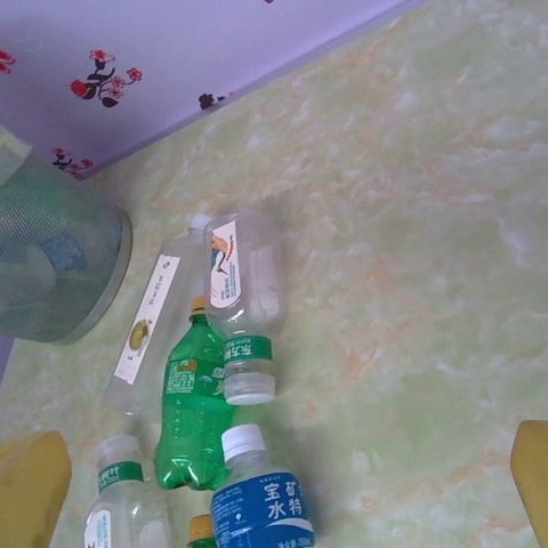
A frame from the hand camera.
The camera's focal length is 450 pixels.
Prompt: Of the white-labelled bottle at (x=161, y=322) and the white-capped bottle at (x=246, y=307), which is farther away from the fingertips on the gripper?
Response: white-labelled bottle

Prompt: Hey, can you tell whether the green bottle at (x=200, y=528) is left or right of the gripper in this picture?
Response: left

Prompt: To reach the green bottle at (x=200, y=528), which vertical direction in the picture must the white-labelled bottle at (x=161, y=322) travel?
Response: down

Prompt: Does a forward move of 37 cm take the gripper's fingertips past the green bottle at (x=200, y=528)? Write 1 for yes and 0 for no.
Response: 1

